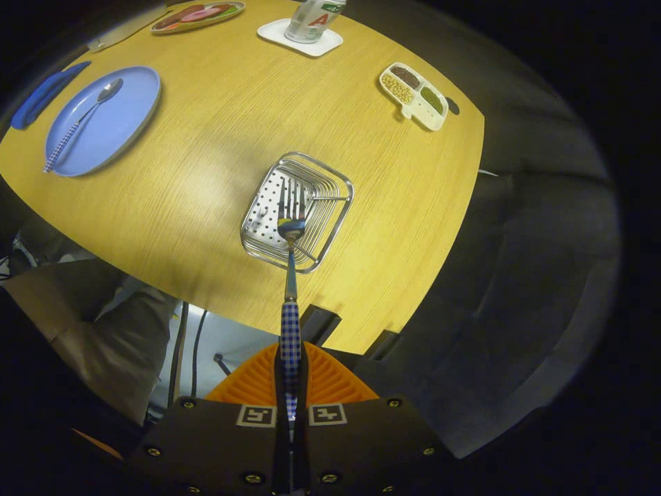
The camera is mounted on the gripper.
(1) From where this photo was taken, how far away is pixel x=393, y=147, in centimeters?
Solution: I'd estimate 32.7 centimeters.
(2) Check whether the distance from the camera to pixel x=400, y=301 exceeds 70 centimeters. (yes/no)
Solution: no
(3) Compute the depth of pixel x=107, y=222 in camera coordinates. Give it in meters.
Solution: It's 0.187 meters away.
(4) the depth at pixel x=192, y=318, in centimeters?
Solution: It's about 89.6 centimeters away.
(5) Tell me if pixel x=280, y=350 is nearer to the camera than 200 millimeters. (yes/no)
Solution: yes
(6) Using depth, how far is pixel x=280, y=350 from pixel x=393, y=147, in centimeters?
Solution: Straight line: 35.8 centimeters.
